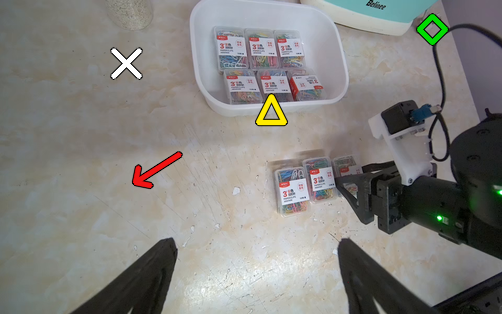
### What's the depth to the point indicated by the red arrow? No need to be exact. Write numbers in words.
two hundred forty-seven millimetres

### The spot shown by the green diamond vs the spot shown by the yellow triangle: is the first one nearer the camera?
no

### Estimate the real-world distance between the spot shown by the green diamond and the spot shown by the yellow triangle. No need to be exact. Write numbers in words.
five hundred forty-two millimetres

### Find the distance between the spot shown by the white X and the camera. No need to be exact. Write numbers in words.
two hundred sixty-nine millimetres

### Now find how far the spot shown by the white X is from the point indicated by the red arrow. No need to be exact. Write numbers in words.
one hundred seventy-two millimetres

